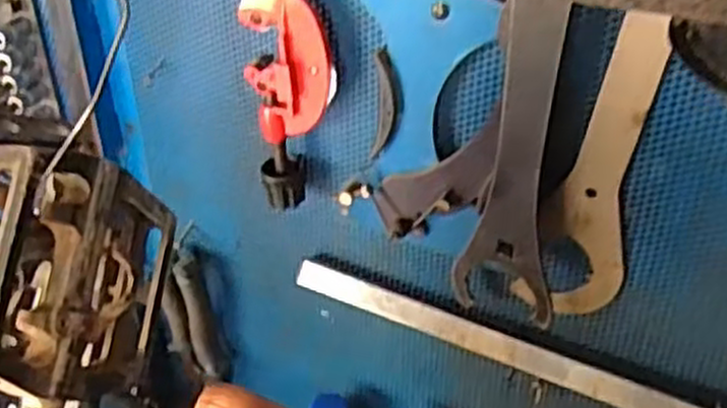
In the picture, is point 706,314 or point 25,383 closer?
point 25,383

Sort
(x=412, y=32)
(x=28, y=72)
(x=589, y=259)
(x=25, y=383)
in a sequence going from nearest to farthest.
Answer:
(x=25, y=383) < (x=412, y=32) < (x=589, y=259) < (x=28, y=72)

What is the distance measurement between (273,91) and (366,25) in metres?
0.070

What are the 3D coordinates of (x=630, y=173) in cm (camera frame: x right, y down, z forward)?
(14.4, -1.7, 45.2)

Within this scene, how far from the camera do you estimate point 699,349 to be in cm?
50.0

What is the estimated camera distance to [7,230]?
10.48 inches

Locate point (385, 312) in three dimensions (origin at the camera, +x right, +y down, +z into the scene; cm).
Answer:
(1.4, 7.3, 55.4)

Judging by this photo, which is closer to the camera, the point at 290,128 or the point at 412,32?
the point at 412,32

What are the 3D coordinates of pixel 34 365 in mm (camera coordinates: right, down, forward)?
(-118, 58, 287)

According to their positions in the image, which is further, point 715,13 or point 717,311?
point 717,311

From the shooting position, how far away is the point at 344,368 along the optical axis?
2.145 ft

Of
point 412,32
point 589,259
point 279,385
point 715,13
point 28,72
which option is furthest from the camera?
point 279,385

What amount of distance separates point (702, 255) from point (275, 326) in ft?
1.122

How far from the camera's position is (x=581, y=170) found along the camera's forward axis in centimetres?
45.8

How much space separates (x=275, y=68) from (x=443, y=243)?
152 mm

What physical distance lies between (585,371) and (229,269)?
289 mm

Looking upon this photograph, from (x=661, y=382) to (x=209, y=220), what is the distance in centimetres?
34.0

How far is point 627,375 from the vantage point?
0.524 meters

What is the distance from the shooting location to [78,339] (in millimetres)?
303

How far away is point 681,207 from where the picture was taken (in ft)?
1.497

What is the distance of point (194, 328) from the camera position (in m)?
0.670

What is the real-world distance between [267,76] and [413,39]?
93 mm

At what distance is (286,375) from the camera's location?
70.7 cm
